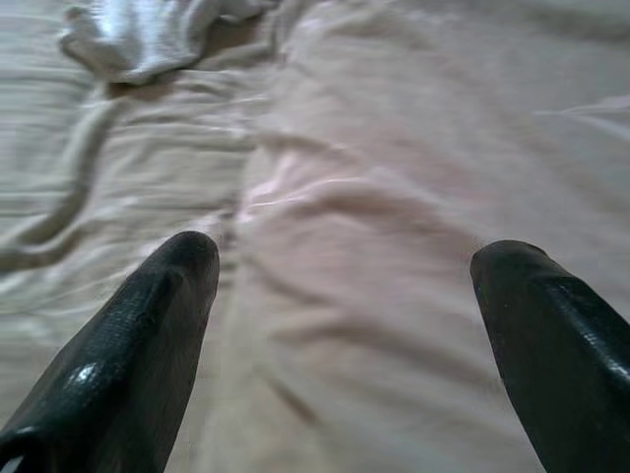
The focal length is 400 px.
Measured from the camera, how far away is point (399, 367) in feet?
0.52

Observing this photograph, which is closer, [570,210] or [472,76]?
[570,210]

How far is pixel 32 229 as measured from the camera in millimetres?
287

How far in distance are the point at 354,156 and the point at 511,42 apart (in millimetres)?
173

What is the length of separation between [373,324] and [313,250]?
0.157 ft

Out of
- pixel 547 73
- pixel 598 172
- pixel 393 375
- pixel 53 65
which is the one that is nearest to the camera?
pixel 393 375

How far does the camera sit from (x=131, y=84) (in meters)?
0.38

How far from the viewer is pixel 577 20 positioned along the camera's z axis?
0.31 meters

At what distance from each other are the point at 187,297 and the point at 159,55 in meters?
0.38

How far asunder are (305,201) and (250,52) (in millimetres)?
281

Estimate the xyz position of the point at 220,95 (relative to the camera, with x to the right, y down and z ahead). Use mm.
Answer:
(-97, -138, 388)

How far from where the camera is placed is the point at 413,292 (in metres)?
0.18

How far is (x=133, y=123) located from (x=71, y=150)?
0.184 ft

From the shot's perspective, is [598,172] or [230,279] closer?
[598,172]

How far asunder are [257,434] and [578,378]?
0.443 ft

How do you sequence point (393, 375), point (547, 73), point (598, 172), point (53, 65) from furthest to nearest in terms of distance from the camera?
point (53, 65) → point (547, 73) → point (598, 172) → point (393, 375)

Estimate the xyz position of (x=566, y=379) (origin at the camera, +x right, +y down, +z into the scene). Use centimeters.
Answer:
(4.1, 2.4, 6.6)

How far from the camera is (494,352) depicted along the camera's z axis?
3.63 inches

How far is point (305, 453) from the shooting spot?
14.7cm

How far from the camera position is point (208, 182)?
13.04 inches

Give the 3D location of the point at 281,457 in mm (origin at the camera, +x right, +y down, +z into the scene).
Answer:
(-15, 85, 151)

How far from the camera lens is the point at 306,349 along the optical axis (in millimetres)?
167

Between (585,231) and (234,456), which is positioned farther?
(585,231)
